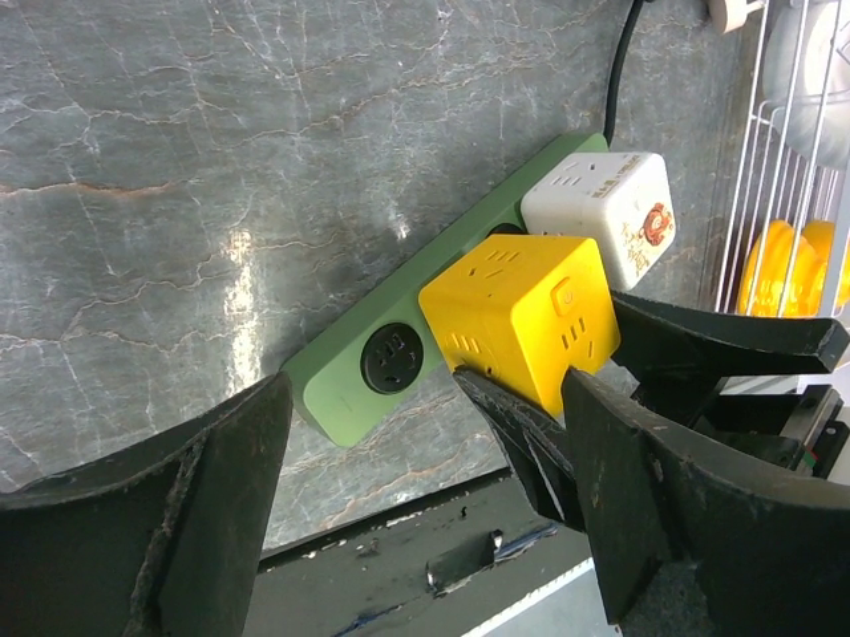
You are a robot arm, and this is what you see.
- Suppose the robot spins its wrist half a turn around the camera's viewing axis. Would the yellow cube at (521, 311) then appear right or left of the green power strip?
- left
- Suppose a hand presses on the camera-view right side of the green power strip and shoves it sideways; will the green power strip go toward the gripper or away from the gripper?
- away from the gripper
